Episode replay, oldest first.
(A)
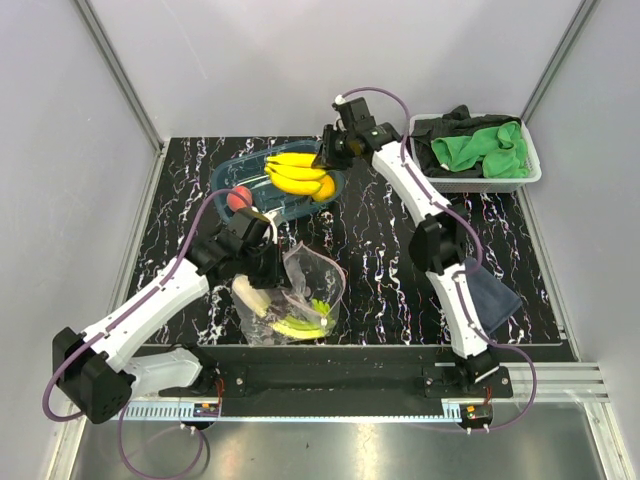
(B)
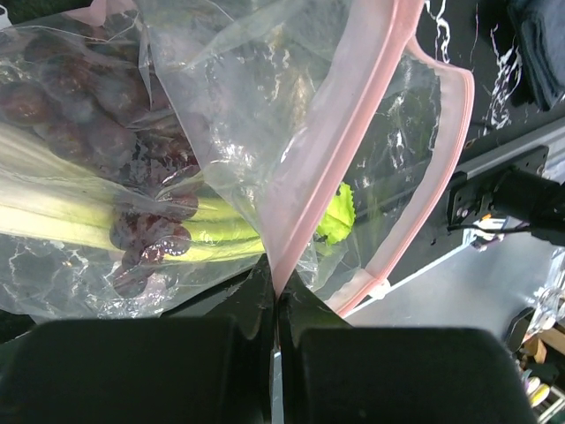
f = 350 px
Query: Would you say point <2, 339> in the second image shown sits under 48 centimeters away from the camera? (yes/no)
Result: Yes.
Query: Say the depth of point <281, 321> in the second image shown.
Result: About 8.0 centimeters.
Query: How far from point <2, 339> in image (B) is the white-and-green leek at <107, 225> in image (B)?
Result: About 12.4 centimeters.
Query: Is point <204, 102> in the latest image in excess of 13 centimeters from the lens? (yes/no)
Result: Yes.
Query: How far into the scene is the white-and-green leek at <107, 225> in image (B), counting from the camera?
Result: About 23.0 centimeters.
